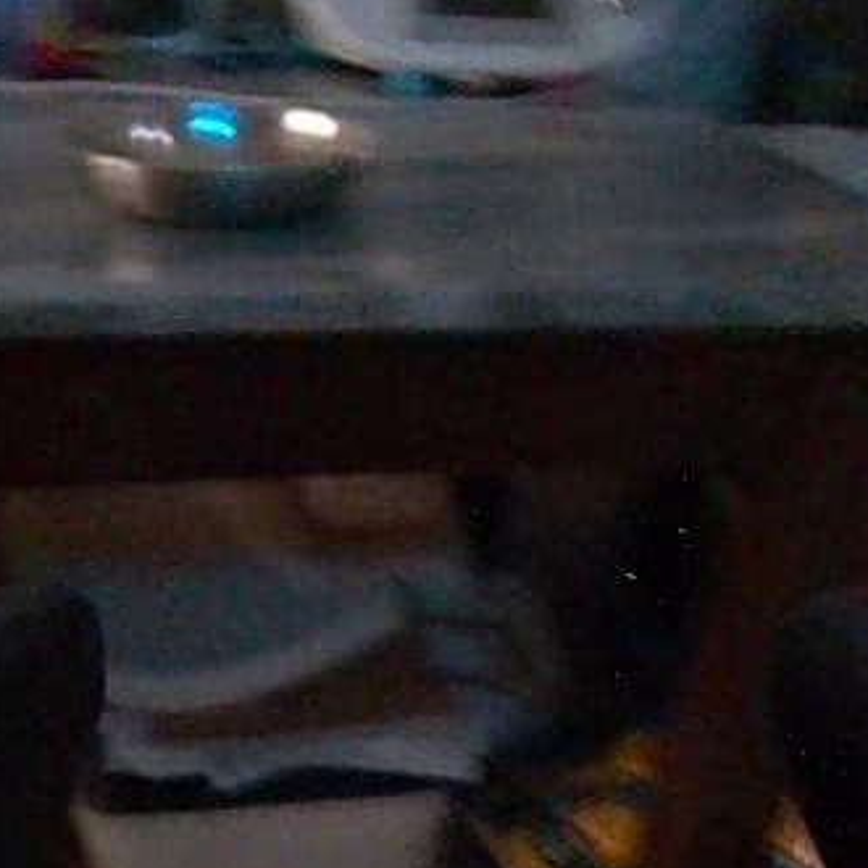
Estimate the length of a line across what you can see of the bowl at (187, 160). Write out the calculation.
Physical span ≈ 11.3 cm
Endpoints: (85, 160), (366, 160)
Span in pixels = 366 - 85 = 281 px
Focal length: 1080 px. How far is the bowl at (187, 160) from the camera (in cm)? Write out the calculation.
Distance from the camera = focal length · physical span / span in pixels = 1080 · 11.3 / 281 = 43.4 cm
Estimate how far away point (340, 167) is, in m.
0.435
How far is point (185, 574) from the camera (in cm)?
88.9
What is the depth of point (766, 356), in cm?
42.9
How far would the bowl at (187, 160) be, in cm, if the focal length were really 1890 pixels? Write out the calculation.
Distance from the camera = focal length · physical span / span in pixels = 1890 · 11.3 / 281 = 76.0 cm
